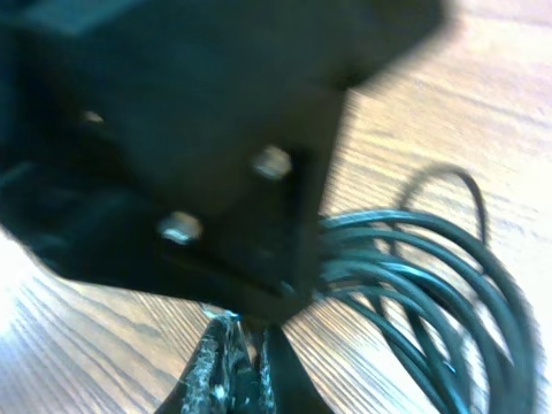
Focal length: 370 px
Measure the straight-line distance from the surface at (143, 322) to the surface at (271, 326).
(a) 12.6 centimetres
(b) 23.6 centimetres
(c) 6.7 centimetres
(b)
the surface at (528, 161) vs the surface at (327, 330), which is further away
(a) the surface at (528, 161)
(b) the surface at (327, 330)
(a)
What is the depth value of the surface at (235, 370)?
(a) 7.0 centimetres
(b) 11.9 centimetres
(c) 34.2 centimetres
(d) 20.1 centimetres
(a)
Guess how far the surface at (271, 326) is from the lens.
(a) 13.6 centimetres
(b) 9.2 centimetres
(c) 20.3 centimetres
(b)
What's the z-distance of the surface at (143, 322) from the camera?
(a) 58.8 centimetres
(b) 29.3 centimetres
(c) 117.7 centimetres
(b)
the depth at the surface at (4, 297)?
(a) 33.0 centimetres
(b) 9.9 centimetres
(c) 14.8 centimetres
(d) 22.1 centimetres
(a)
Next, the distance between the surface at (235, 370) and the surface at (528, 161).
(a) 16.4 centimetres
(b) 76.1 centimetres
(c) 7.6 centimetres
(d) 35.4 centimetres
(d)
